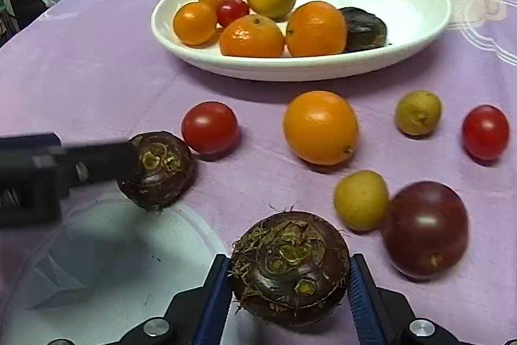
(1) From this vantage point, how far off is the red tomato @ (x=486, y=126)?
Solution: 16.1 cm
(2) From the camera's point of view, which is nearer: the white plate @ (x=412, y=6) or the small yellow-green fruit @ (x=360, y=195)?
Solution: the small yellow-green fruit
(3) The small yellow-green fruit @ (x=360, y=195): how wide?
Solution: 2.5 cm
